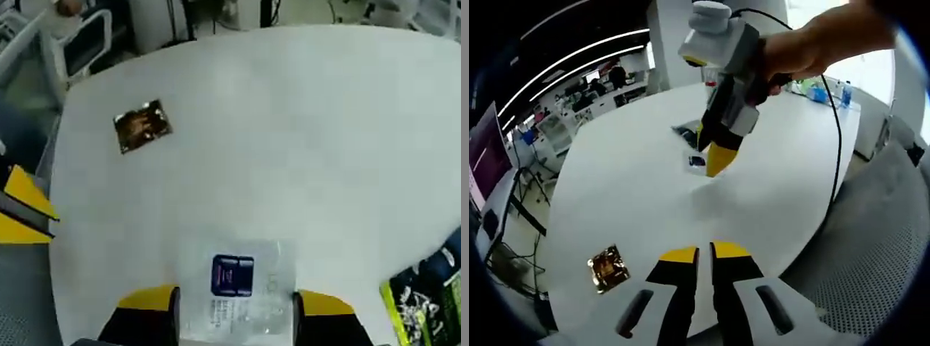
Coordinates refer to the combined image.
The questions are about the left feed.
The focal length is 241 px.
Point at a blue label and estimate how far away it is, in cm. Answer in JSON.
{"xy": [231, 288], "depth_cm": 11.3}
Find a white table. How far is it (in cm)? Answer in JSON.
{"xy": [329, 123], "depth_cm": 24.8}
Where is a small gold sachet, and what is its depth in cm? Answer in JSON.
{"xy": [142, 125], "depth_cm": 25.9}
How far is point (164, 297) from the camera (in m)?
0.09
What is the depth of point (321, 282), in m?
0.17
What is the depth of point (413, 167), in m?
0.21
